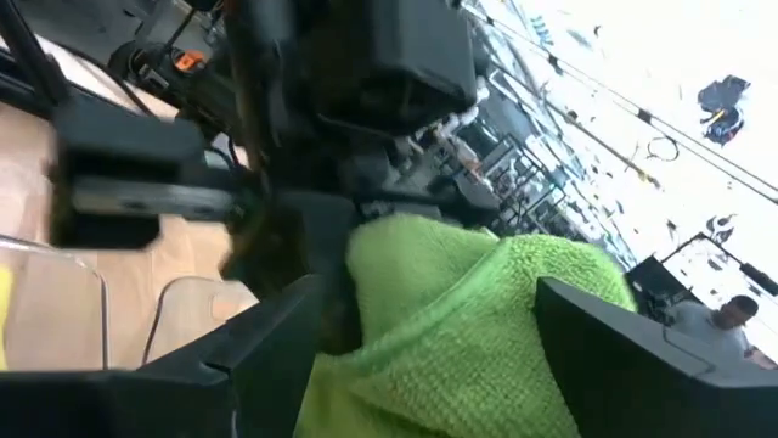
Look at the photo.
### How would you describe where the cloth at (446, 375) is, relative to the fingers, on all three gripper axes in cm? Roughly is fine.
right: 0, then down: 1, then back: 2

